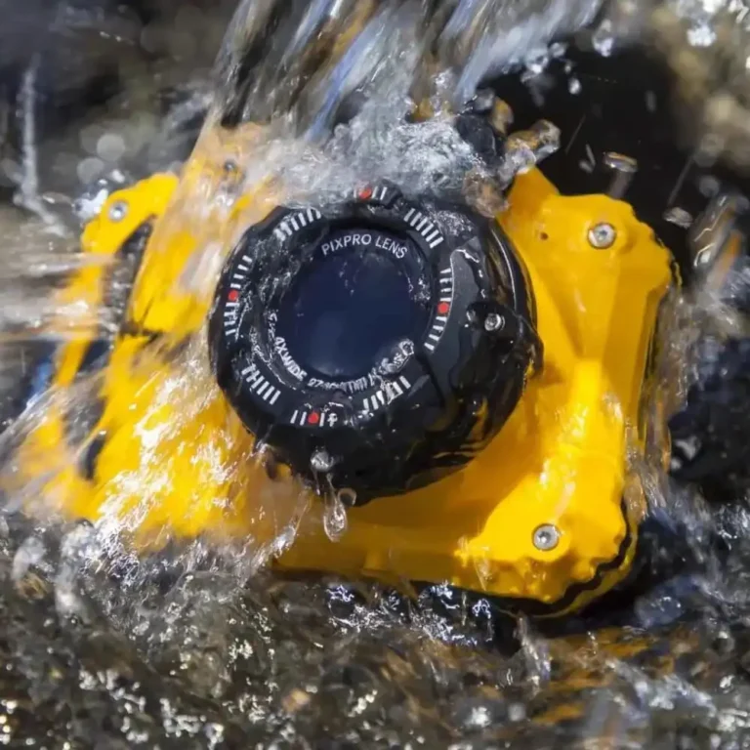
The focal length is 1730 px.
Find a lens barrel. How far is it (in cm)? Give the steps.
Location: (373, 339)
Opposite edges: (212, 348), (534, 330)
Apparent span = √((534 - 212)² + (348 - 330)²) = 323 px
Real span ≈ 5.3 cm
Distance = focal length × real span / apparent span = 1730 × 5.3 / 323 = 28.4 cm
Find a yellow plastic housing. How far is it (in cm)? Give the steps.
Location: (434, 530)
Opposite edges: (38, 423), (639, 423)
Apparent span = 639 - 38 = 601 px
Real span ≈ 10.9 cm
Distance = focal length × real span / apparent span = 1730 × 10.9 / 601 = 31.4 cm
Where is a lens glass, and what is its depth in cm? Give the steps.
Location: (351, 304)
Opposite edges: (304, 368), (401, 237)
Apparent span = √((401 - 304)² + (368 - 237)²) = 163 px
Real span ≈ 2.7 cm
Distance = focal length × real span / apparent span = 1730 × 2.7 / 163 = 28.7 cm
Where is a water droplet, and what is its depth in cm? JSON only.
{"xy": [334, 517], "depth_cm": 30.4}
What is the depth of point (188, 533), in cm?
32.0
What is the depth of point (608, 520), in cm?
30.5
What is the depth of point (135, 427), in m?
0.330
